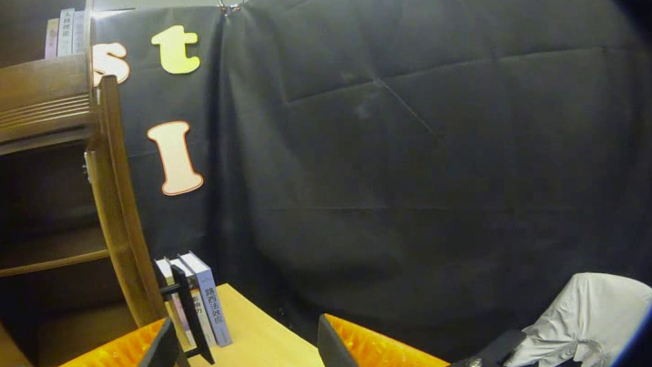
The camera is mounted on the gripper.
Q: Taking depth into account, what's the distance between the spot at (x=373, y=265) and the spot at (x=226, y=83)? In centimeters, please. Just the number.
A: 97.0
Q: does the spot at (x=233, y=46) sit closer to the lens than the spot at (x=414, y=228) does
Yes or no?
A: no
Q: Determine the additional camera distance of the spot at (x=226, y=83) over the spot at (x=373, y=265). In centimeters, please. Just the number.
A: 34.2
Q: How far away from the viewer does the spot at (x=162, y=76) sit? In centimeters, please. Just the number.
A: 97.1
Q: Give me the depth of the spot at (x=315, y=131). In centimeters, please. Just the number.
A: 84.8
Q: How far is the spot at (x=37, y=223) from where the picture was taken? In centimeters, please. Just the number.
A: 46.9
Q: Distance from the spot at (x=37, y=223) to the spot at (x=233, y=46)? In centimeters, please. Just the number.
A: 106.3
